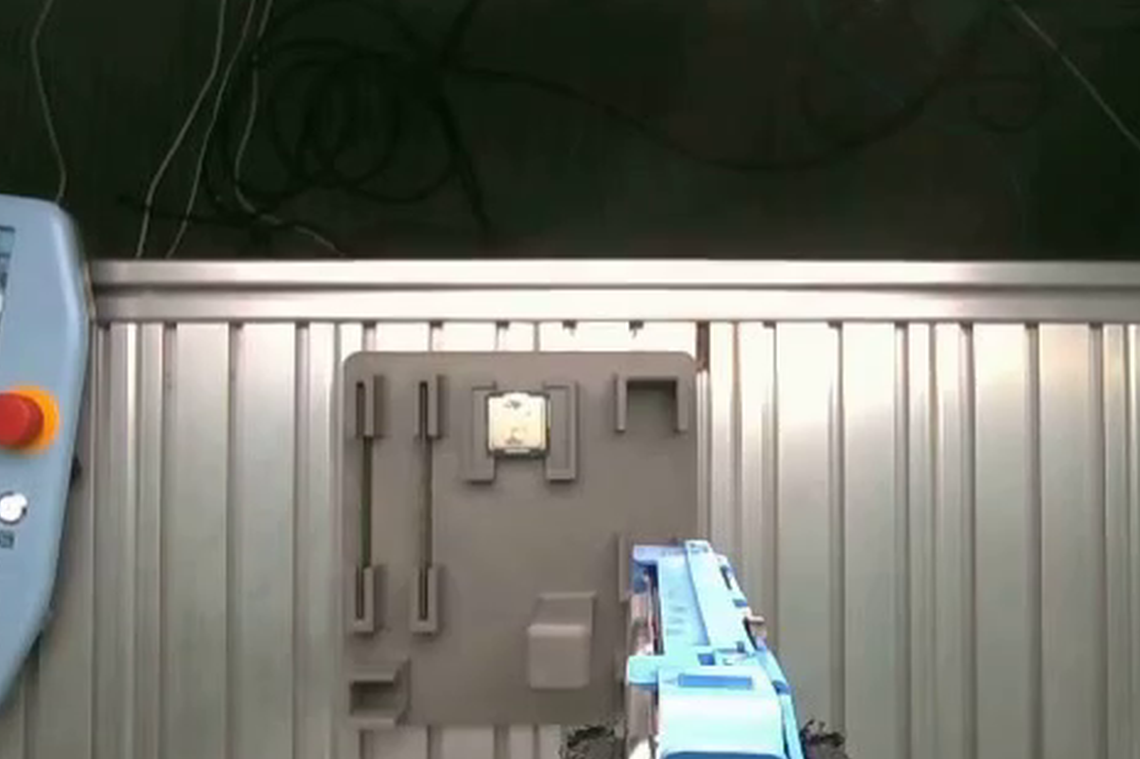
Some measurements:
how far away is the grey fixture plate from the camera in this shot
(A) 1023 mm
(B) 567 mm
B
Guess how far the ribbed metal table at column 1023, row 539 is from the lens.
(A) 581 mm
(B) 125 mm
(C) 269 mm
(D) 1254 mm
A
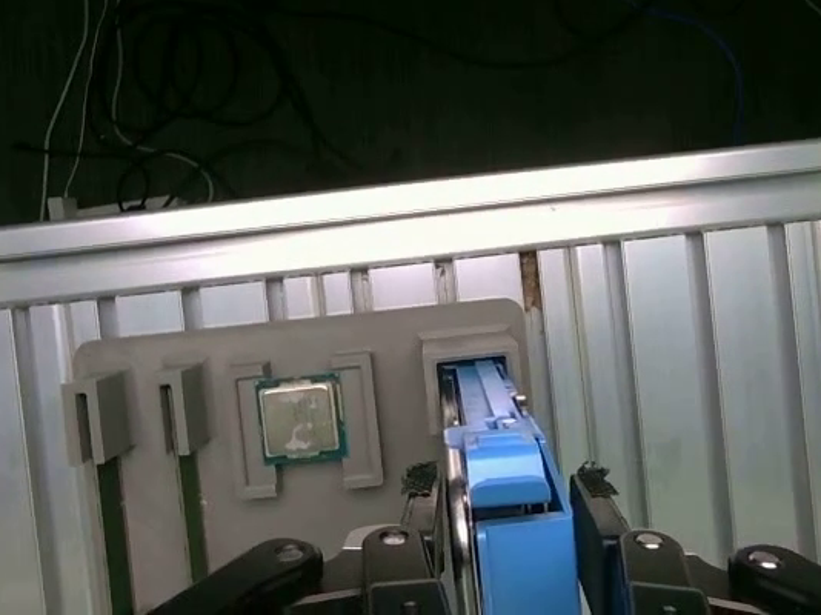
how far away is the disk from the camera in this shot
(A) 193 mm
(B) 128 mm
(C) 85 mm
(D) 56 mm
B
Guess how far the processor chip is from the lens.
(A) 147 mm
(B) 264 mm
B
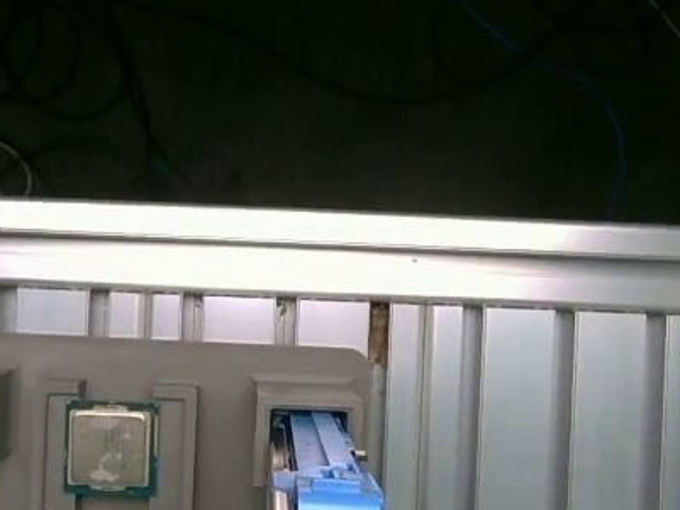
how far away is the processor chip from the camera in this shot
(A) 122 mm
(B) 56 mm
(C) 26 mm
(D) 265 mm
D
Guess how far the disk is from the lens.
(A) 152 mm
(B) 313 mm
A
